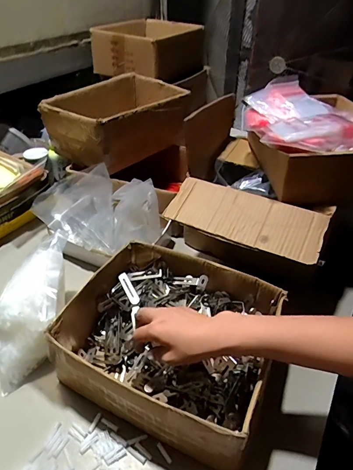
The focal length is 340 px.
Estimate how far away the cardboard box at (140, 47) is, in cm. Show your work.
Endpoints: (91, 43), (203, 55)
Physical size ≈ 36.5 cm
Size in pixels = sqrt((203 - 91)^2 + (55 - 43)^2) = 113 px
Distance from the camera = focal length * physical size / size in pixels = 340 * 36.5 / 113 = 109.8 cm
